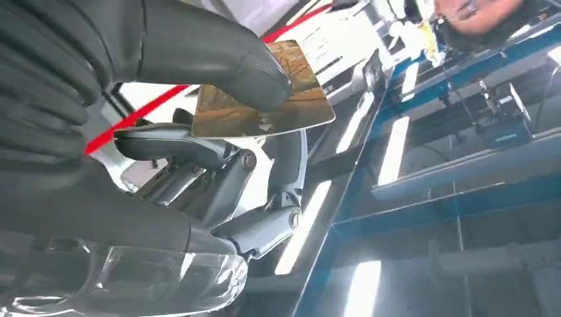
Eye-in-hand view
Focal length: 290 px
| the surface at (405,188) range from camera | 275.8cm |
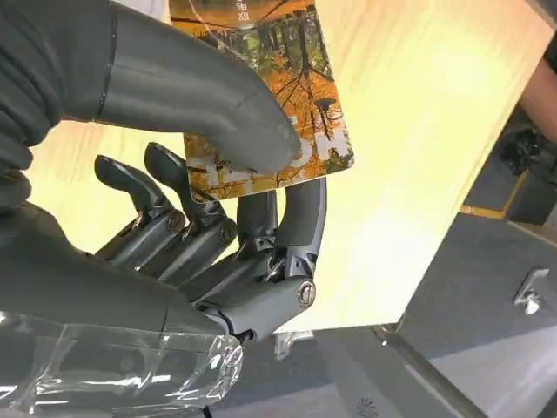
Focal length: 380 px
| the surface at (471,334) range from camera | 288.2cm |
